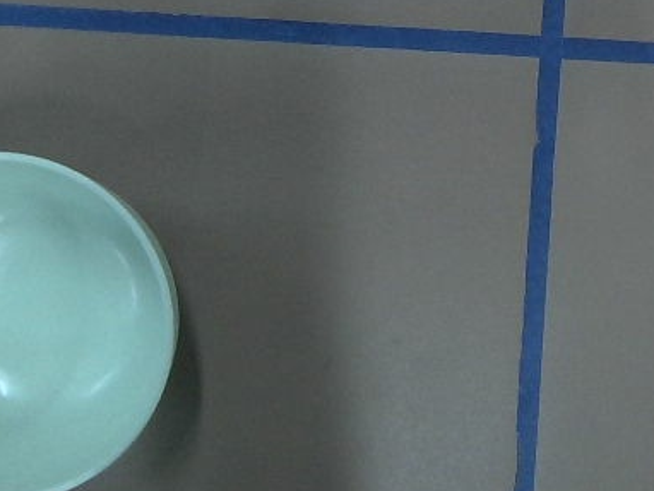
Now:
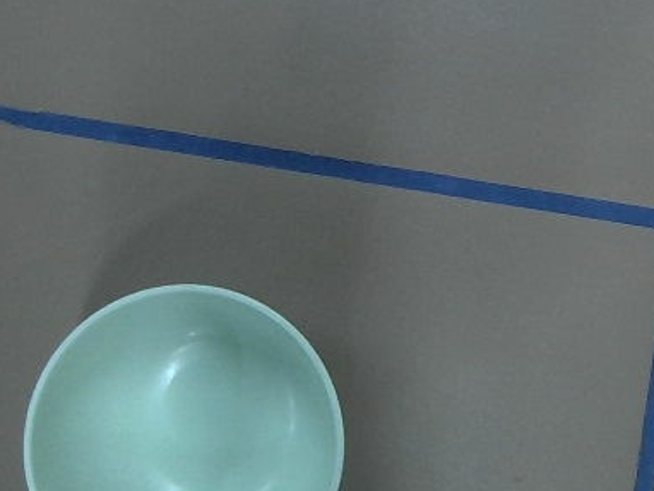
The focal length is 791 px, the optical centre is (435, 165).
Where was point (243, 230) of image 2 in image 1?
[64, 100]
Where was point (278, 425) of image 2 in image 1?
[122, 307]
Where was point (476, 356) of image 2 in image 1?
[336, 214]
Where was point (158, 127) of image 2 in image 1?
out of view
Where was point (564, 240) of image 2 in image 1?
[421, 78]
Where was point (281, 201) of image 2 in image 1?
[102, 64]
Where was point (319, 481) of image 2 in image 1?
[156, 356]
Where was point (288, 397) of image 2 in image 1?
[128, 276]
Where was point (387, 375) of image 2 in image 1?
[241, 244]
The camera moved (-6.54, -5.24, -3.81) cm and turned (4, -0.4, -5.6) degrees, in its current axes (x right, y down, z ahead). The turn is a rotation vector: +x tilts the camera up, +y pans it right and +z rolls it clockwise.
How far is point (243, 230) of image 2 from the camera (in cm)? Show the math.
Same point in image 1: (64, 100)
Lens distortion: small
Corrected for the turn = (64, 100) rotated by (-4, 0.4, 5.6) degrees = (78, 120)
Disparity in x = 78 - 243 = -165 px
Pixels from centre = 78 - 435 = -357 px
Depth = (focal length × move right - pixels from centre × move ahead) / disparity = (791 × (-6.54) - (-357) × (-3.81)) / (-165) = (-5173.14 - 1360.17) / (-165) = -6533.31 / (-165) = 39.6 cm
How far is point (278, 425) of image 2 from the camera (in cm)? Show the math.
Same point in image 1: (122, 307)
Lens distortion: small
Corrected for the turn = (122, 307) rotated by (-4, 0.4, 5.6) degrees = (109, 333)
Disparity in x = 109 - 278 = -169 px
Pixels from centre = 109 - 435 = -326 px
Depth = (focal length × move right - pixels from centre × move ahead) / disparity = (791 × (-6.54) - (-326) × (-3.81)) / (-169) = (-5173.14 - 1242.06) / (-169) = -6415.2 / (-169) = 38.0 cm
